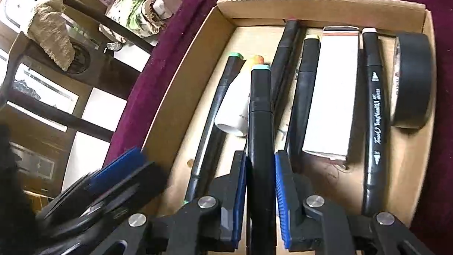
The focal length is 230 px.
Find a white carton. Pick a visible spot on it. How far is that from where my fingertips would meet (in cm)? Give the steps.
Where the fingertips would meet: at (263, 159), depth ≈ 12.9 cm
White carton: at (331, 95), depth ≈ 13.8 cm
Forward = object depth - fingertip depth = 13.8 - 12.9 = 0.9 cm
Right of the fingertips ≈ 4.3 cm
Down from the fingertips ≈ -3.7 cm
Distance = √(forward² + right² + down²) = √(0.9² + 4.3² + (-3.7)²) = 5.7 cm
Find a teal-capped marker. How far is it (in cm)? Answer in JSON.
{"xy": [260, 143], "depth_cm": 12.0}
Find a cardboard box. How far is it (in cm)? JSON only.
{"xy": [322, 3], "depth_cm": 16.7}
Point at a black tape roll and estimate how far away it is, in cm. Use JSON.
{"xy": [413, 80], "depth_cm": 9.6}
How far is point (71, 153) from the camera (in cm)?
196.5
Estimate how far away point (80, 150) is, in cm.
184.0
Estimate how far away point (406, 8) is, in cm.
12.9
